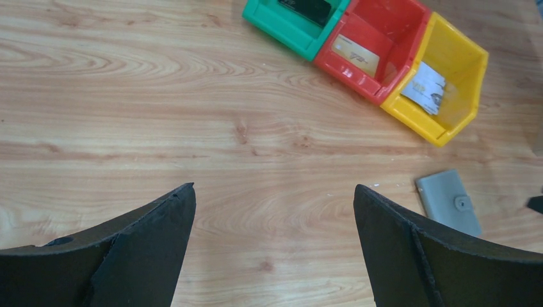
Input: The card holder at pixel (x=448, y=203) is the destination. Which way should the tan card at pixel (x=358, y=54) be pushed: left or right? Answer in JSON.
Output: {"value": "right"}
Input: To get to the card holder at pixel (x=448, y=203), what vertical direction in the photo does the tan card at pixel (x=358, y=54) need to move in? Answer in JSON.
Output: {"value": "down"}
